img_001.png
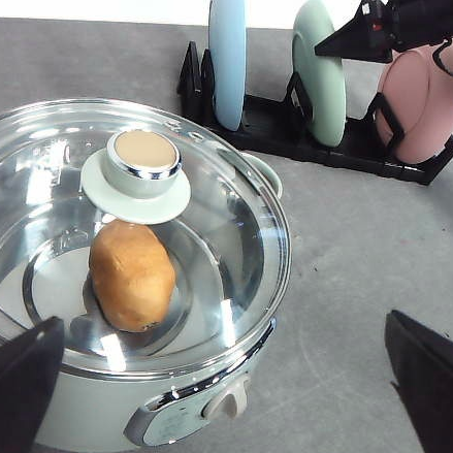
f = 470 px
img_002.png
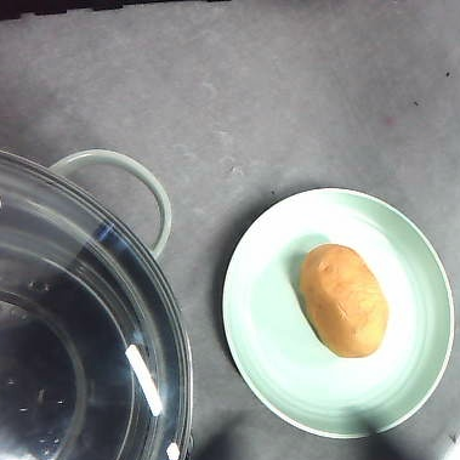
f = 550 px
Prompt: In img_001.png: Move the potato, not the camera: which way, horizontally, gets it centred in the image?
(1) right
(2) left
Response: 1

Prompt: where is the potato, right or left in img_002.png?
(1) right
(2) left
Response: 1

